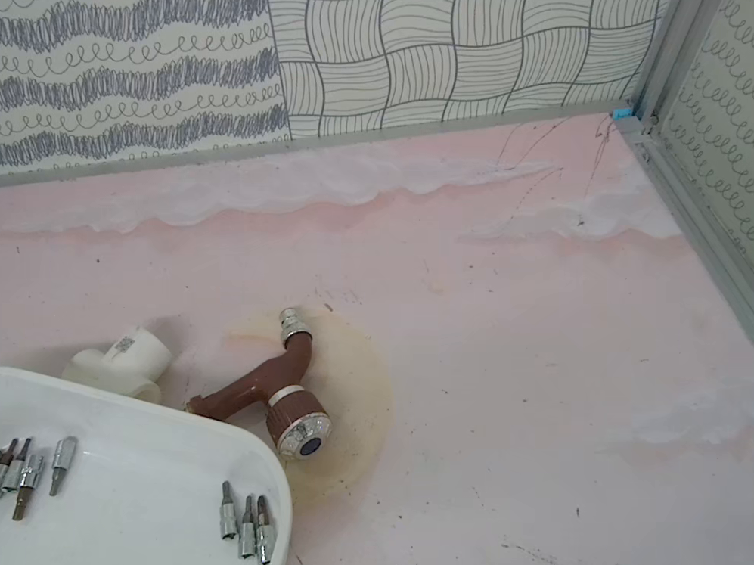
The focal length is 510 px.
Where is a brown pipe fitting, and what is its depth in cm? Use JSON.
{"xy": [297, 421], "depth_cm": 31.7}
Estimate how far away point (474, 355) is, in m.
0.382
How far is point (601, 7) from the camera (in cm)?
49.2
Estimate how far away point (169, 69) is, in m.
0.482
